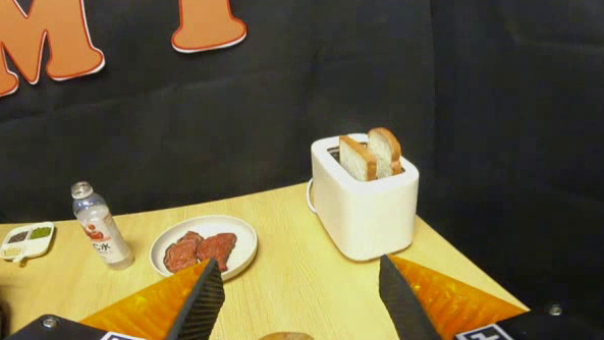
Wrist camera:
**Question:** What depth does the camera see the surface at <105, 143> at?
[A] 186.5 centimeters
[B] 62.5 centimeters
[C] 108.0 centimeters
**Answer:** [B] 62.5 centimeters

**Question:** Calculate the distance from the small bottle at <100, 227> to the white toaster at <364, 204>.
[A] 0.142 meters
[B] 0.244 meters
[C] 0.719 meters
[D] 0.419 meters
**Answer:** [D] 0.419 meters

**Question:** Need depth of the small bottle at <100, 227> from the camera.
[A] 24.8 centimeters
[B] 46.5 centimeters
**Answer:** [B] 46.5 centimeters

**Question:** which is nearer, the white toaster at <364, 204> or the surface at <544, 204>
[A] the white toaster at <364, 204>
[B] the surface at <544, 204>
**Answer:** [A] the white toaster at <364, 204>

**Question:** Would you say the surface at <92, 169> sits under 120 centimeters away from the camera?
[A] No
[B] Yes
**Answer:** [B] Yes

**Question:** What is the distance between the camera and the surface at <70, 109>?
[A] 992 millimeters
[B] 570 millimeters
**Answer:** [B] 570 millimeters

